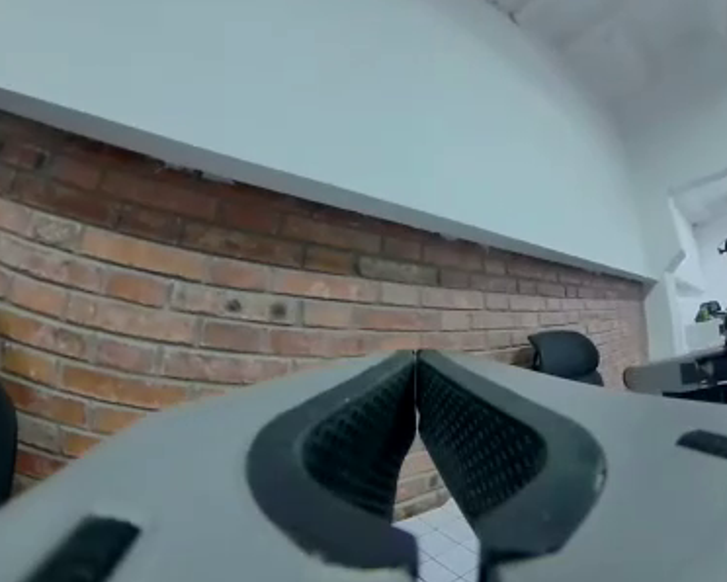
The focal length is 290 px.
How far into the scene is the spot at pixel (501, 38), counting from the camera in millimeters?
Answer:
946 mm
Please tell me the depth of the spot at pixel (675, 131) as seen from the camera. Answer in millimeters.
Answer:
1325 mm
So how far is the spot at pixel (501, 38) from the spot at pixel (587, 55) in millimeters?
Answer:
1320 mm
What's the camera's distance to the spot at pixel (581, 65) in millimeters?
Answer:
1480 mm
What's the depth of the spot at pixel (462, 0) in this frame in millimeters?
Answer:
842 mm
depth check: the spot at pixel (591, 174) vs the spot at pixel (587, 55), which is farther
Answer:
the spot at pixel (587, 55)
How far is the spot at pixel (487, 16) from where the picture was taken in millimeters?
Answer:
926 mm
